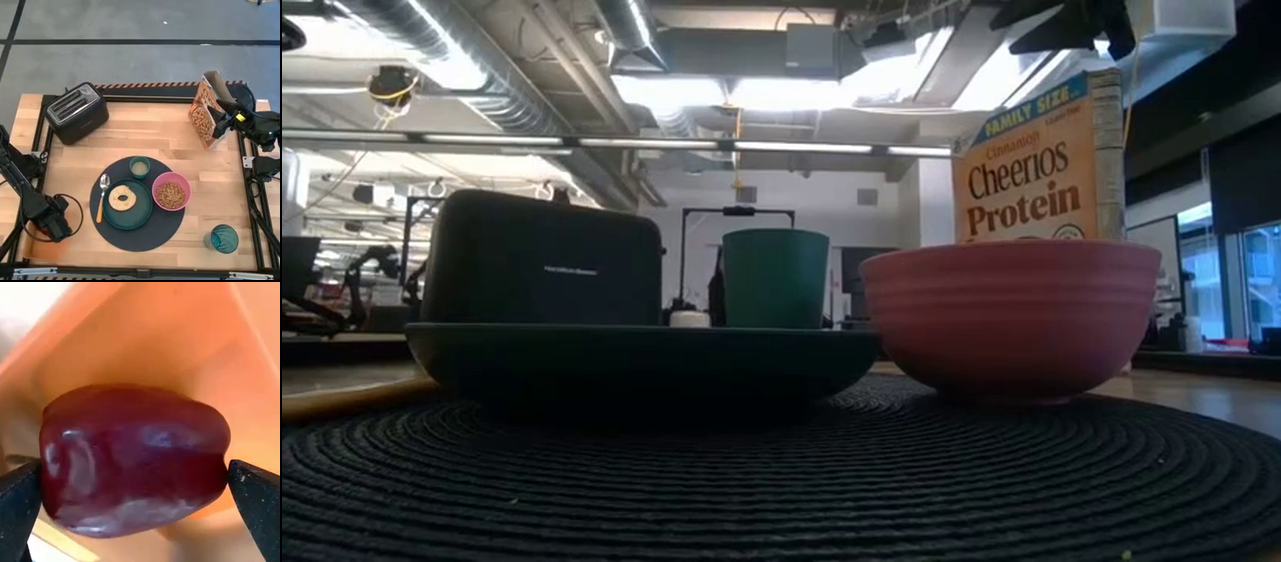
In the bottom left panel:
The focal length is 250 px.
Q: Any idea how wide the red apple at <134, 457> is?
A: 7.4 centimeters.
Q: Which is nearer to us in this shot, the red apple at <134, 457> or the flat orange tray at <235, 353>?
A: The red apple.
